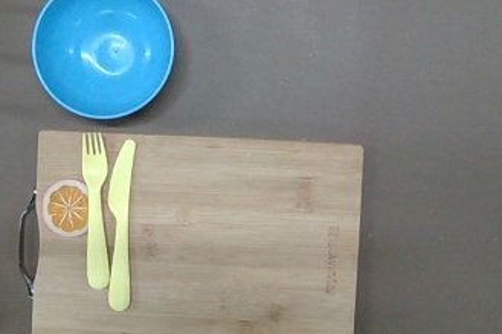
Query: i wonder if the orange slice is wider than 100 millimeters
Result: No.
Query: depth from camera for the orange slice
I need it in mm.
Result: 592 millimeters.
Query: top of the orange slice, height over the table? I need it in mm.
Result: 16 millimeters.
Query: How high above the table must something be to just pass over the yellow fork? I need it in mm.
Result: 18 millimeters.
